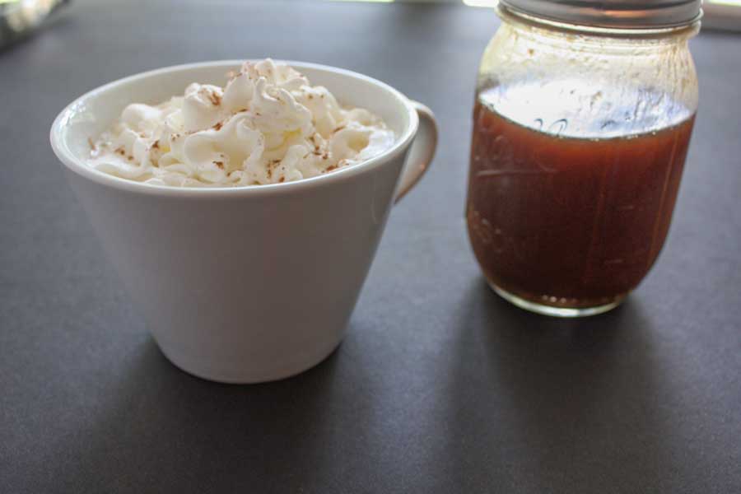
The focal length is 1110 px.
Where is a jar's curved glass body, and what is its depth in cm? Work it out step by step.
Position in the image: (577, 160)
Opposite edges: (542, 311), (604, 30)
Span in pixels = sqrt((604 - 542)^2 + (311 - 30)^2) = 288 px
Physical span: about 10.0 cm
Distance from the camera = focal length * physical span / span in pixels = 1110 * 10.0 / 288 = 38.5 cm
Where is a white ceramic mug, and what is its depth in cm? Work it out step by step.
Position in the image: (245, 238)
Opposite edges: (97, 231), (380, 231)
Span in pixels = 380 - 97 = 283 px
Physical span: about 9.0 cm
Distance from the camera = focal length * physical span / span in pixels = 1110 * 9.0 / 283 = 35.3 cm
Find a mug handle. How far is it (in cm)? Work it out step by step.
Position in the image: (419, 151)
Opposite edges: (398, 202), (431, 109)
Span in pixels = sqrt((431 - 398)^2 + (202 - 109)^2) = 99 px
Physical span: about 3.6 cm
Distance from the camera = focal length * physical span / span in pixels = 1110 * 3.6 / 99 = 40.4 cm
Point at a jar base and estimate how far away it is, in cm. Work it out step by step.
Position in the image: (551, 308)
Opposite edges: (491, 288), (618, 305)
Span in pixels = sqrt((618 - 491)^2 + (305 - 288)^2) = 128 px
Physical span: about 4.7 cm
Distance from the camera = focal length * physical span / span in pixels = 1110 * 4.7 / 128 = 40.8 cm
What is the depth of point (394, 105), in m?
0.385
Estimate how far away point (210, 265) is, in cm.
33.9
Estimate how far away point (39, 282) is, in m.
0.417
